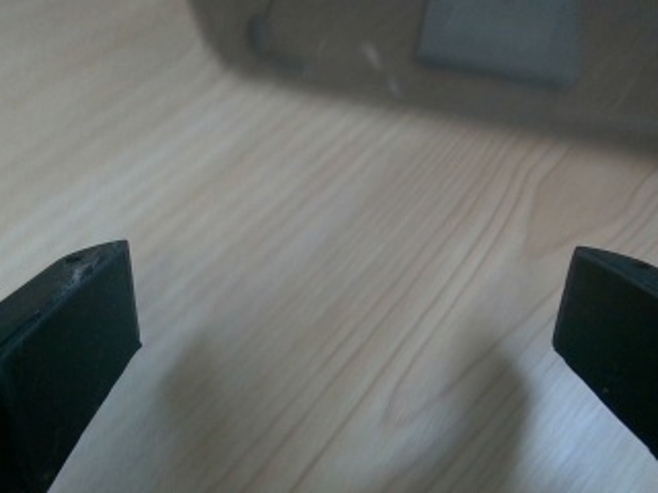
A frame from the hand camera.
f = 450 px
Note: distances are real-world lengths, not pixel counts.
Pixel [585, 243] and pixel [276, 220] are eighty-four millimetres apart.
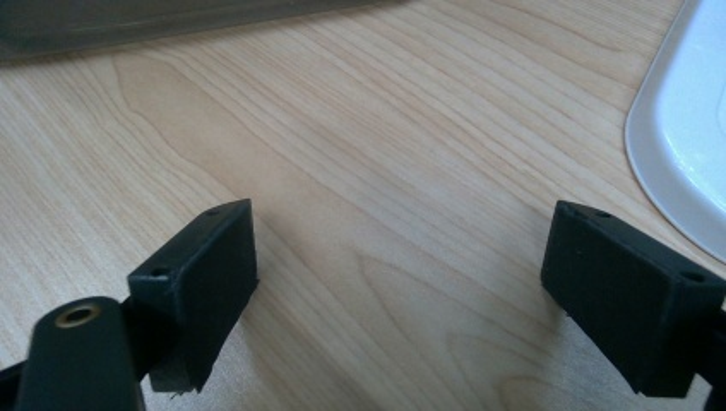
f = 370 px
Pixel [41, 38] and pixel [536, 300] are one hundred ninety-four millimetres apart.
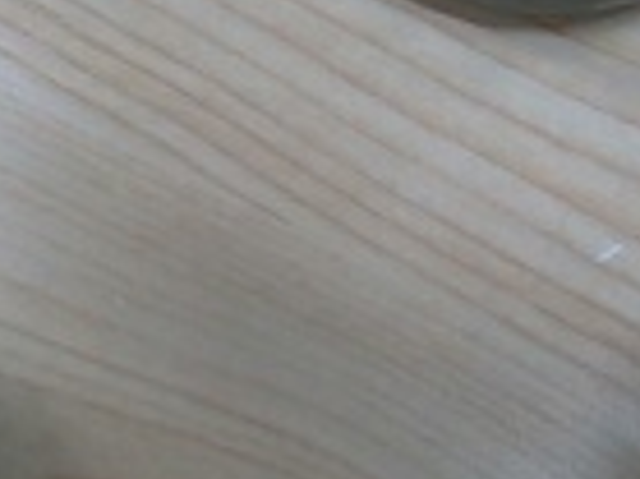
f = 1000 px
Pixel [504, 204] and pixel [605, 287] are fifteen millimetres apart.
